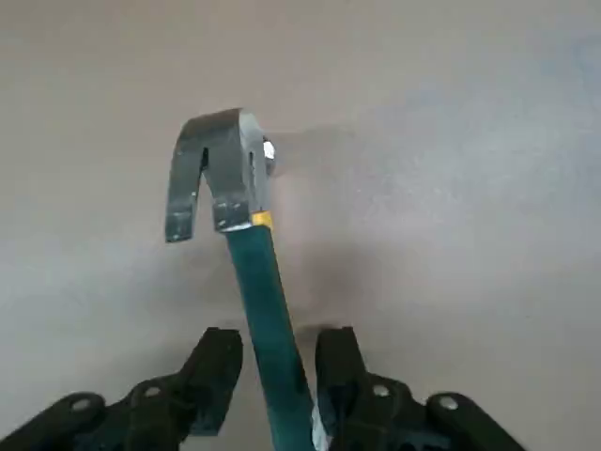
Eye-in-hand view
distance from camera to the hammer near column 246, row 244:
12.6 centimetres
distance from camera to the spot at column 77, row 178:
19.9 centimetres
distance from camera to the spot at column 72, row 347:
19.7 centimetres
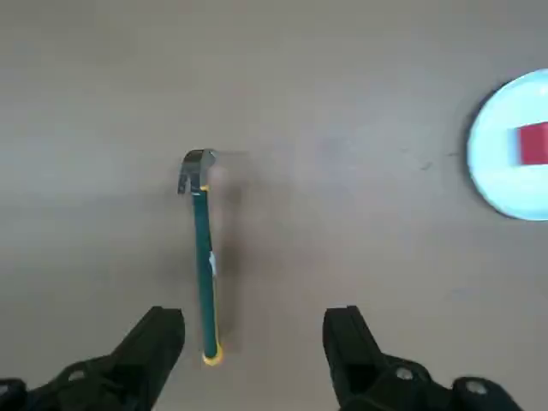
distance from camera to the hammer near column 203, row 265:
39.7 centimetres
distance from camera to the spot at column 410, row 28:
40.9 centimetres
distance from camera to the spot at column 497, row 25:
40.6 centimetres
